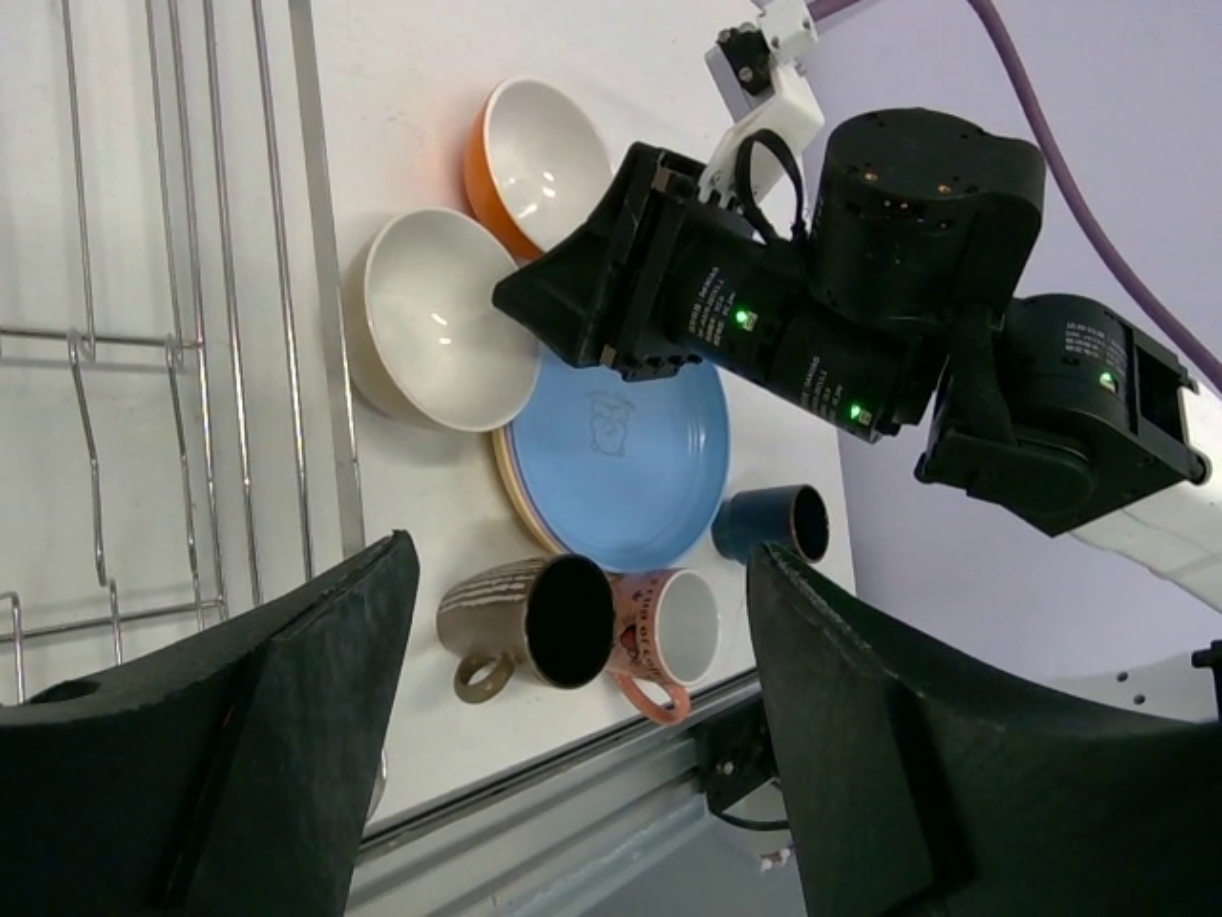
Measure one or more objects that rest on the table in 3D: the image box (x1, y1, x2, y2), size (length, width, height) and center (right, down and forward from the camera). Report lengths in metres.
- brown striped mug: [437, 554, 617, 703]; [0.082, 0.067, 0.087]; [-0.057, 0.087, 0.397] m

